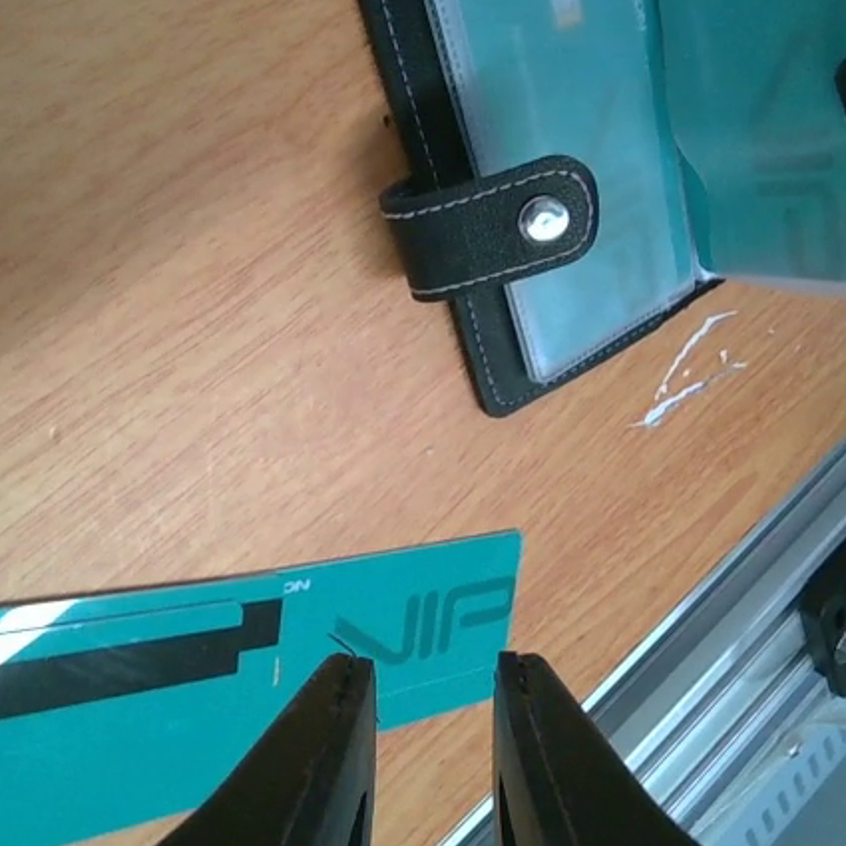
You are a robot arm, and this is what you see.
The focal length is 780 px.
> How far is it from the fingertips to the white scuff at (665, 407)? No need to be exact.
Approx. 16 cm.
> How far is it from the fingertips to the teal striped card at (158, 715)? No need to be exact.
Approx. 10 cm.
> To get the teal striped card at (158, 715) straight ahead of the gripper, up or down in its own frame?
Down.
